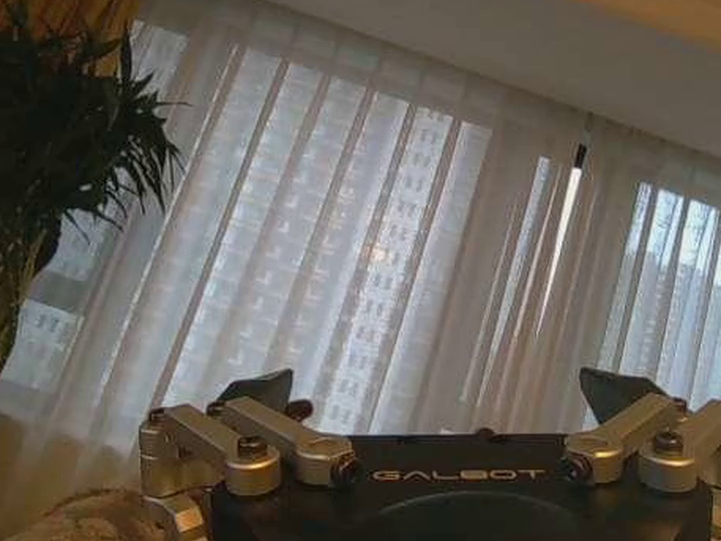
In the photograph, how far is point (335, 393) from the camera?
2.437 metres

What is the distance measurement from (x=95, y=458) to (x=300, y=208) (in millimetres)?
1191

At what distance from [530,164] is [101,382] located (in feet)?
6.283

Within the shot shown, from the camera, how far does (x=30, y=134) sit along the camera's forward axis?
1665 millimetres

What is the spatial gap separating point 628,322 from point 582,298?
22.0 centimetres

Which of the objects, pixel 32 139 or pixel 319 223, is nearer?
pixel 32 139

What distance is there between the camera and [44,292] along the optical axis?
8.067ft

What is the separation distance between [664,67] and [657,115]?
1.240 ft

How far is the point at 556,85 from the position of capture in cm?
230.7

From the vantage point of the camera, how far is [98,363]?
242.6 cm

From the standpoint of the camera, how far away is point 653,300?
256.9 centimetres

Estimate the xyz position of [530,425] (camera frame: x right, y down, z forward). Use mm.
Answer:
(669, 603, 2419)

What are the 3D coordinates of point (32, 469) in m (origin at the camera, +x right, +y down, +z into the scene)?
(-1.185, 0.718, 2.372)

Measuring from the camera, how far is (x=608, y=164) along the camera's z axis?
8.663 feet

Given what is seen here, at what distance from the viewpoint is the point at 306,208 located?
2.523 m

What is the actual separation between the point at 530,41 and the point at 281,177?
1.100m

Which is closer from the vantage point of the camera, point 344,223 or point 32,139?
point 32,139

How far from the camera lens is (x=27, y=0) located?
238.5cm

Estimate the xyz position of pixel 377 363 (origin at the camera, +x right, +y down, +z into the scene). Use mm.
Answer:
(72, 361, 2458)

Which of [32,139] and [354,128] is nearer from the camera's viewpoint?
[32,139]

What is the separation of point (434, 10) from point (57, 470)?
6.989ft
